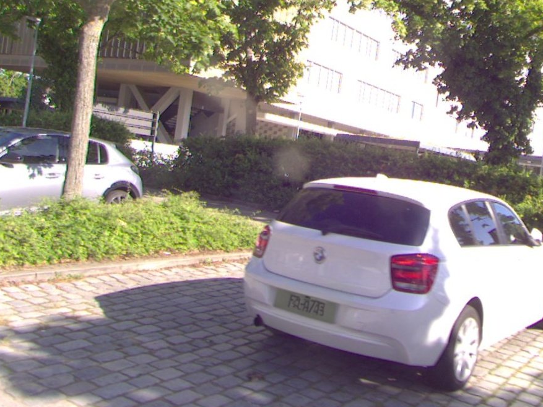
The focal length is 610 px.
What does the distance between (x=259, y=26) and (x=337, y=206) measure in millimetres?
11874

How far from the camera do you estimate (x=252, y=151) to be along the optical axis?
16.2m

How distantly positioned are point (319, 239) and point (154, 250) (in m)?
4.08

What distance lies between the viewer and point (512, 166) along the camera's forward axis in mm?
13309

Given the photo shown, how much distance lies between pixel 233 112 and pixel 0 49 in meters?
15.5

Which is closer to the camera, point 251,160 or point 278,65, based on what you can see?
point 251,160

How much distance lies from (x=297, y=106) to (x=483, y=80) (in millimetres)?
26236

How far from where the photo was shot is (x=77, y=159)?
7.73m

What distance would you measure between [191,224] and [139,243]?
1.03 meters

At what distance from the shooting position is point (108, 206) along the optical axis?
8693 mm

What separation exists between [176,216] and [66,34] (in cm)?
1469

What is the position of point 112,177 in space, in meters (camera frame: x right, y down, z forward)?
(-2.53, -0.42, 10.42)

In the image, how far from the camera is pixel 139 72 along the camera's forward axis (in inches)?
1331

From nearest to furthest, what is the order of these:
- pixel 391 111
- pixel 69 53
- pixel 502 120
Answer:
pixel 502 120
pixel 69 53
pixel 391 111

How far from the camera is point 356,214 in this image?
4966mm

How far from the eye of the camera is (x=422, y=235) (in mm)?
4110

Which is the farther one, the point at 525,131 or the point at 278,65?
the point at 278,65

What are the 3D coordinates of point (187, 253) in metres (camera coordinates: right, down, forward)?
(-1.06, 0.62, 8.28)

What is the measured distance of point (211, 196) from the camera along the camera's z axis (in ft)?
52.8

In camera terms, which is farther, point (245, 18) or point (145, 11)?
point (245, 18)

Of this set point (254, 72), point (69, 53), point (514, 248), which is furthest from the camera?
point (69, 53)

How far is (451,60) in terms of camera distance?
43.0 feet

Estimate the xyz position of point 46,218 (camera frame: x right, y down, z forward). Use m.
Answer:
(-2.54, 0.15, 7.51)
